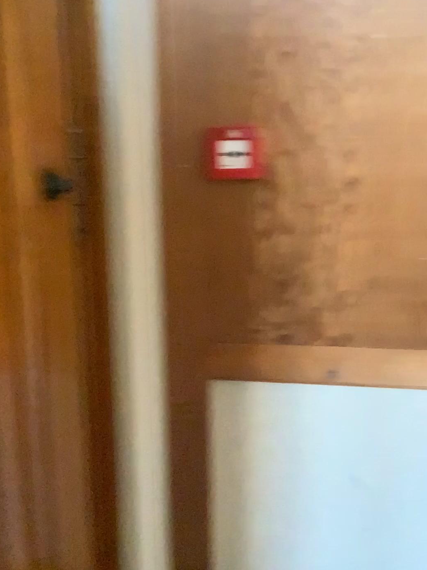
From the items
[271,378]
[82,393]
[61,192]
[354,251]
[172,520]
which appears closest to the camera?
[61,192]

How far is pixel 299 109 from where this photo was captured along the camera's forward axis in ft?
5.29

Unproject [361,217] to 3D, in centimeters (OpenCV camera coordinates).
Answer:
(37, -17, 166)

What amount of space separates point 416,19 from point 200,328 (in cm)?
94

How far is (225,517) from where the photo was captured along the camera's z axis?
6.39ft

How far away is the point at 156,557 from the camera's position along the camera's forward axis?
1.89 m

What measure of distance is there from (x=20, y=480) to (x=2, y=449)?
11 cm

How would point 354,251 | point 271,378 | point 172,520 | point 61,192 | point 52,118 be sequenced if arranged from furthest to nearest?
1. point 172,520
2. point 271,378
3. point 354,251
4. point 61,192
5. point 52,118

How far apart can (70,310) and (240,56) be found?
0.74 metres

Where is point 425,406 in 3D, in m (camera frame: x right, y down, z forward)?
(0.57, 0.32, 1.78)

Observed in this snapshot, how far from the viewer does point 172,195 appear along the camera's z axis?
1712 millimetres

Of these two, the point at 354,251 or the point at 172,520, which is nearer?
the point at 354,251

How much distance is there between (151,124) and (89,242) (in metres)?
0.34

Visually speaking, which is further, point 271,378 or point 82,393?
point 271,378

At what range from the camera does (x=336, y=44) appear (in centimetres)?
156

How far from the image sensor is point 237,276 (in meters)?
1.74

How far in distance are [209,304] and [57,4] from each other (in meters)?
0.84

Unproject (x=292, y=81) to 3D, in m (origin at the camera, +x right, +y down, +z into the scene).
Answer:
(0.20, -0.50, 1.60)

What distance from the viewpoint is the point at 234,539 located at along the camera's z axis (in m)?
1.96

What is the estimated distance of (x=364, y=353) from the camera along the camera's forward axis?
5.72 feet

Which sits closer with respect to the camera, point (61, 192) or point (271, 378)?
point (61, 192)

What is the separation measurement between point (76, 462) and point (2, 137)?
2.39 ft

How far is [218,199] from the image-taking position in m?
1.70
